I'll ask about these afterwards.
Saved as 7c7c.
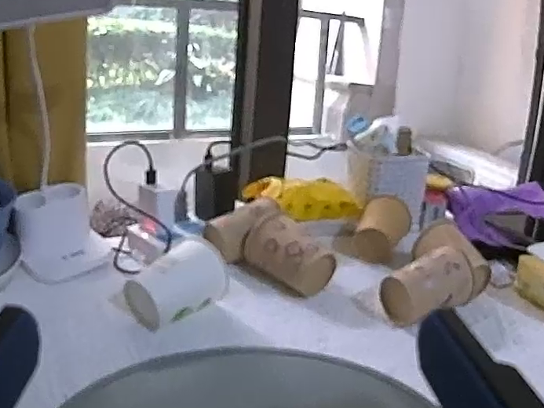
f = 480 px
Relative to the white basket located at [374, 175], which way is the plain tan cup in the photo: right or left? Left.
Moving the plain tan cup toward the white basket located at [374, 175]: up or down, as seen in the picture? Up.
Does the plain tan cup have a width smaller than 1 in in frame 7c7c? No.
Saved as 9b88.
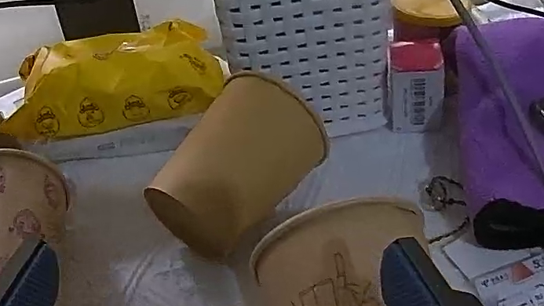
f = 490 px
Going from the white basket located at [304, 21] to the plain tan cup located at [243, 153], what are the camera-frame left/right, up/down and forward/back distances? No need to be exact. Left by 1 in, down by 3 in, back by 1 in.
